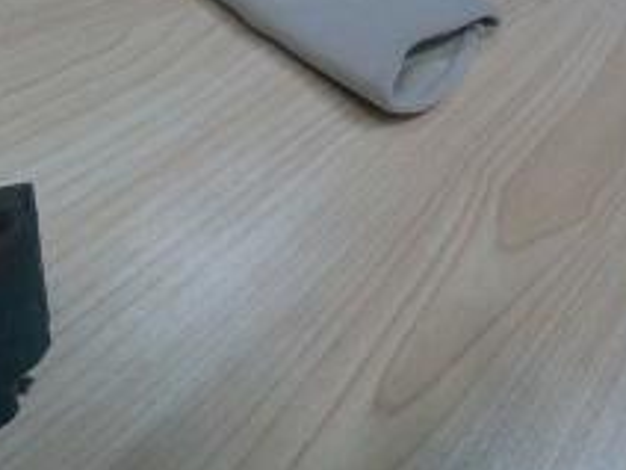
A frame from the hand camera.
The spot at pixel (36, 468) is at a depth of 11.2 cm.
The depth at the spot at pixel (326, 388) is 13.3 cm.
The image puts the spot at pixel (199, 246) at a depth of 15.0 cm.
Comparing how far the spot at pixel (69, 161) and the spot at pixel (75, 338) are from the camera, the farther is the spot at pixel (69, 161).
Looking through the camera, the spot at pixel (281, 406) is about 12.8 cm away.
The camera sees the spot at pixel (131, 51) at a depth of 19.3 cm.
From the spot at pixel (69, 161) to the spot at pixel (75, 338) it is 5.2 cm.
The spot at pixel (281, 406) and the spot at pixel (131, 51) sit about 12.2 cm from each other.
